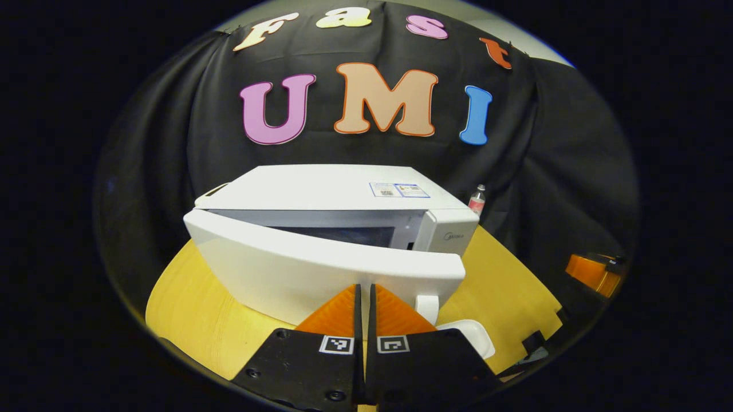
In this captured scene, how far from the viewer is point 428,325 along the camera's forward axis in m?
0.081

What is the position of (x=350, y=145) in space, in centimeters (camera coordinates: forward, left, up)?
(60.1, 5.5, 25.7)

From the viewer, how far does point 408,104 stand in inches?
20.74

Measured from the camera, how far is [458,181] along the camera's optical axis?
2.213ft

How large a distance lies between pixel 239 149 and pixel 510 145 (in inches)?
46.51

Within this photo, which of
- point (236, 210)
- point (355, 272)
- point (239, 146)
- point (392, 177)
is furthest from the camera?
point (239, 146)

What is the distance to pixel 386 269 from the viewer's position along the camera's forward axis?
13.5cm

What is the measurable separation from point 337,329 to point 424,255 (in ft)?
0.327

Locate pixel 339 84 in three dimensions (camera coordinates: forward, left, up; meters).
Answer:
(0.477, 0.090, 0.485)

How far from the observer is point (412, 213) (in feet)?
0.695

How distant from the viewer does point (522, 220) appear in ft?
2.339

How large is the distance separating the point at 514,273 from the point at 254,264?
58.0 cm

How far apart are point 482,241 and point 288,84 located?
921 mm

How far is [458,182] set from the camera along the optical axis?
0.676 m

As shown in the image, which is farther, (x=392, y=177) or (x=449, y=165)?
(x=449, y=165)

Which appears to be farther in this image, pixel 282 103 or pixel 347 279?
pixel 282 103

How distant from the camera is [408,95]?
509 mm

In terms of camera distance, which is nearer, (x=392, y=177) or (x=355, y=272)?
(x=355, y=272)

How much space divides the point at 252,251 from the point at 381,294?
123 millimetres

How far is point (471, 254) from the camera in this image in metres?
0.469

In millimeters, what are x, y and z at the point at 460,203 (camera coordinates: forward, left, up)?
(233, -133, 10)

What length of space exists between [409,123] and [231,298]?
78.3cm

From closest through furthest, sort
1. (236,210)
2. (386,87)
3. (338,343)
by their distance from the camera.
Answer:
1. (338,343)
2. (236,210)
3. (386,87)
